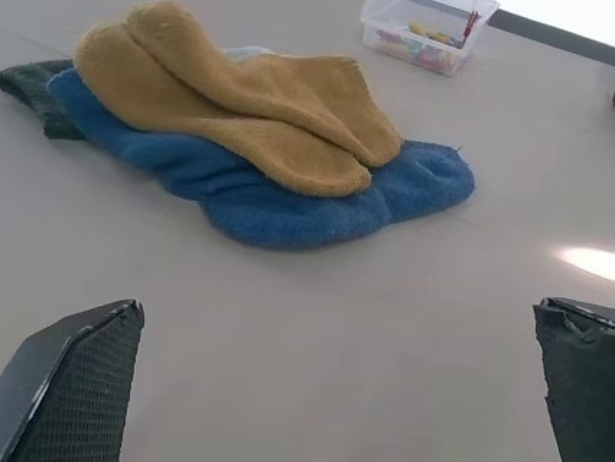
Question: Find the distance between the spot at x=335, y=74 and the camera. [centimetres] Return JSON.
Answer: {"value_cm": 36.8}

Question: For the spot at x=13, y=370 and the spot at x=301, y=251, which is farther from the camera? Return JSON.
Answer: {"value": "spot at x=301, y=251"}

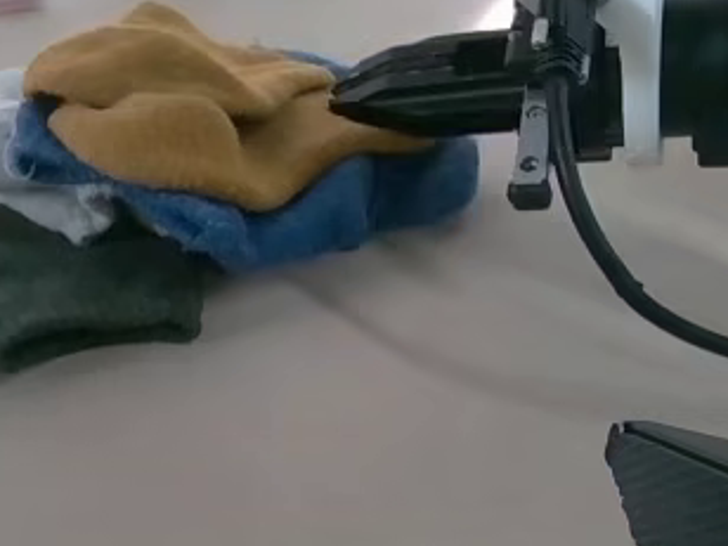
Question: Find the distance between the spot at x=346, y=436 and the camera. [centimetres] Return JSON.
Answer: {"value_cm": 26.8}

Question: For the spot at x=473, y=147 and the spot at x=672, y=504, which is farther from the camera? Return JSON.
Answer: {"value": "spot at x=473, y=147"}

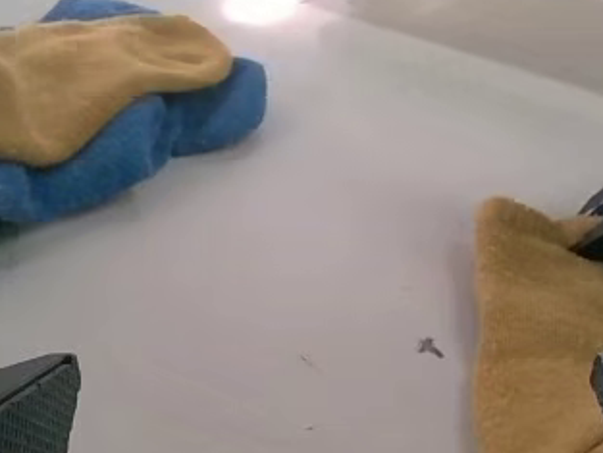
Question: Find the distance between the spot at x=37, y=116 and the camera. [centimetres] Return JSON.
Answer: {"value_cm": 27.5}

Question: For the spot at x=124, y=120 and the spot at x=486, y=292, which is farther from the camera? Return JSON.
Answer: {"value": "spot at x=124, y=120"}

